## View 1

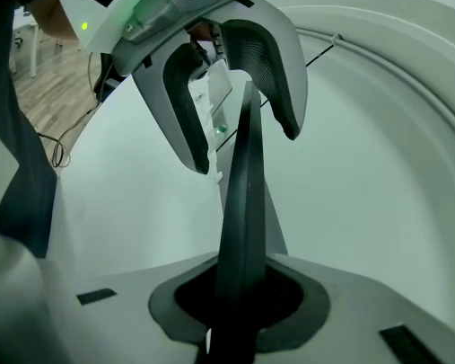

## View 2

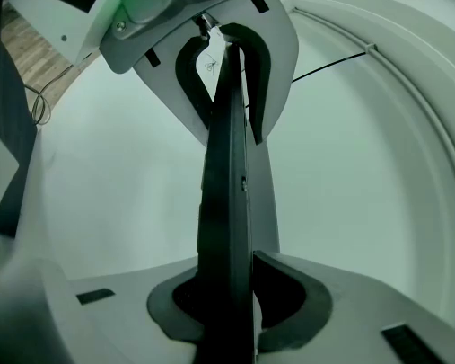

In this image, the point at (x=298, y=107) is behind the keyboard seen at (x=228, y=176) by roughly 21.7 in.
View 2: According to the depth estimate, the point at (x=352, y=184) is 16.0 in from the camera.
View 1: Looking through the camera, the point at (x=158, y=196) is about 17.8 in away.
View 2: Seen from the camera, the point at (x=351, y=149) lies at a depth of 17.0 in.
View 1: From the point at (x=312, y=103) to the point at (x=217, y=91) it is 26.3 in.
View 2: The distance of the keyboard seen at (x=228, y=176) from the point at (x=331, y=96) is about 32.1 in.
